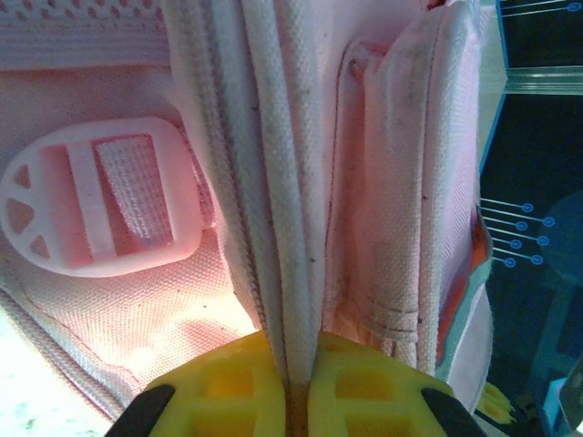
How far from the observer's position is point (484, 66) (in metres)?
0.557

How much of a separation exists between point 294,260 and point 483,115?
2.212 ft

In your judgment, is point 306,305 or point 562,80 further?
point 562,80

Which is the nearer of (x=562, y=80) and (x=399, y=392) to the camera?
(x=399, y=392)

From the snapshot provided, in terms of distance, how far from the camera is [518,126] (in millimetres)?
721

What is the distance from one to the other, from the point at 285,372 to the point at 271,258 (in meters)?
0.022

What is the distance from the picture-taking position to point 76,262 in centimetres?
8.9

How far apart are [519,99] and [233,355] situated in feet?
2.834

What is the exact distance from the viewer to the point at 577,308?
60.0 cm

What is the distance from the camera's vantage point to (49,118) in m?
0.090

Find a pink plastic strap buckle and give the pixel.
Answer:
(96,196)

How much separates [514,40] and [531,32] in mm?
32

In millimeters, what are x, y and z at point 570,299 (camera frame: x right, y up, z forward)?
(484, -141, 607)

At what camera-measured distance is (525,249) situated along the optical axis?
66.3cm

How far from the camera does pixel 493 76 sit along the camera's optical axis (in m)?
0.607

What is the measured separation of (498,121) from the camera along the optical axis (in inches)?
29.32

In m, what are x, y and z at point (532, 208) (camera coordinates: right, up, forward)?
(0.462, 0.017, 0.672)

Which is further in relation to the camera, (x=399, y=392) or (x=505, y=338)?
(x=505, y=338)
